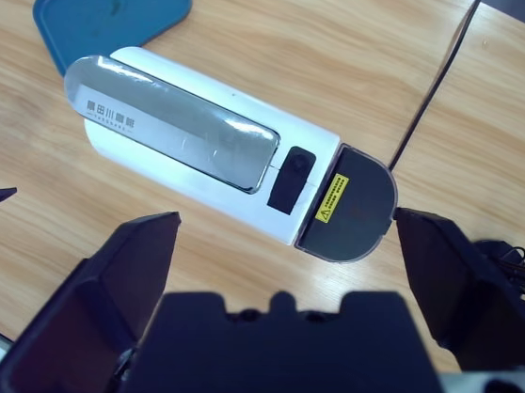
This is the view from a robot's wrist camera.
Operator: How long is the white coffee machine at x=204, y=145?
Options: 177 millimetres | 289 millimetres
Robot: 289 millimetres
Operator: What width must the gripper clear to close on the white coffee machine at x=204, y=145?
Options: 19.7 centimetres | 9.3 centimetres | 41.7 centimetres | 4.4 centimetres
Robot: 9.3 centimetres
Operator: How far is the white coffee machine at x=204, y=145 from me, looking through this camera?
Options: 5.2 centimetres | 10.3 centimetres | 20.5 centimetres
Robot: 20.5 centimetres
